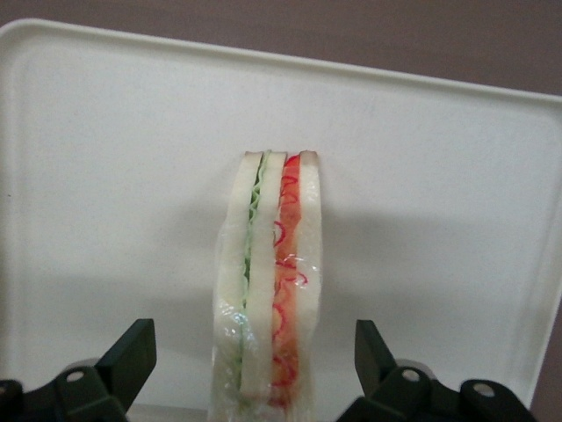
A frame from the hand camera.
the tray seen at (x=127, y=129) left/right of gripper: Left
the tray distance along gripper axis: 6.4cm
